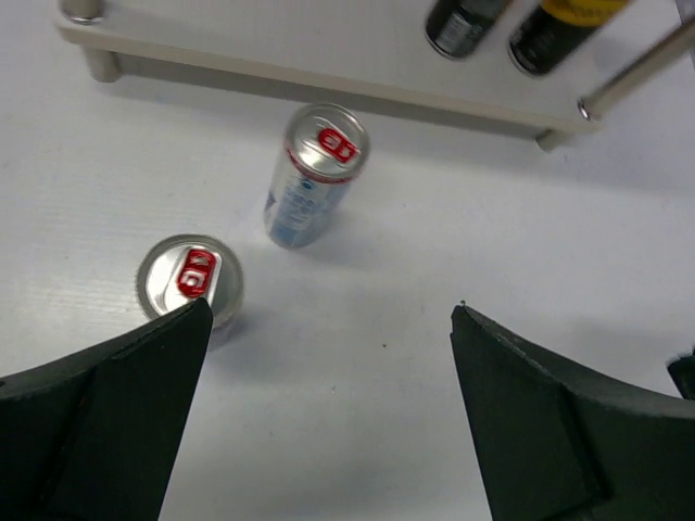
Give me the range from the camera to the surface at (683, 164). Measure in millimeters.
563 mm.
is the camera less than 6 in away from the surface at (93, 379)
Yes.
